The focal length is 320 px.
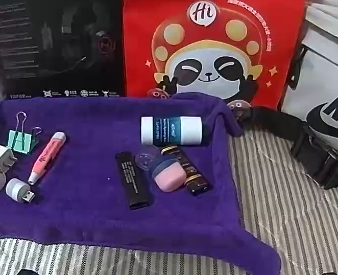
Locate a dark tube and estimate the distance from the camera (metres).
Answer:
(195, 175), 0.351 metres

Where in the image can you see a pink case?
(169, 175)

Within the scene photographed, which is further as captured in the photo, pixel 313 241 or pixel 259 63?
pixel 259 63

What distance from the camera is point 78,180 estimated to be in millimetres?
355

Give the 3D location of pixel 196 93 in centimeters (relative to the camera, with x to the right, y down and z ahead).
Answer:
(3.7, -6.0, 42.5)

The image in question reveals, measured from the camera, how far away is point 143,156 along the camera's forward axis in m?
0.382

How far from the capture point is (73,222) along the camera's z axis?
0.889 ft

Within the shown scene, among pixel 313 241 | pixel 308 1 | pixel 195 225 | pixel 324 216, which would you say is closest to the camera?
pixel 195 225

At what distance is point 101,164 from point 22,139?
11.8 cm

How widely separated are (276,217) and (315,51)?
0.226 m

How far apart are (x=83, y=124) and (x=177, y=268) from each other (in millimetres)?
245

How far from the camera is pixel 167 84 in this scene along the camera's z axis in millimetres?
434

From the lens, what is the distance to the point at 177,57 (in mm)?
410

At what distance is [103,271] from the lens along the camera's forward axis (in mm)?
272

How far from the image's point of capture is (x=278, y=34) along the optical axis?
14.94 inches

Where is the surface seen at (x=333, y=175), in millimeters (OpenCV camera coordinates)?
(201, 42, 345)

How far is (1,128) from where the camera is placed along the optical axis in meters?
0.414

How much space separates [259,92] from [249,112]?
3.4 centimetres

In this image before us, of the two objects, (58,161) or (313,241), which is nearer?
(313,241)
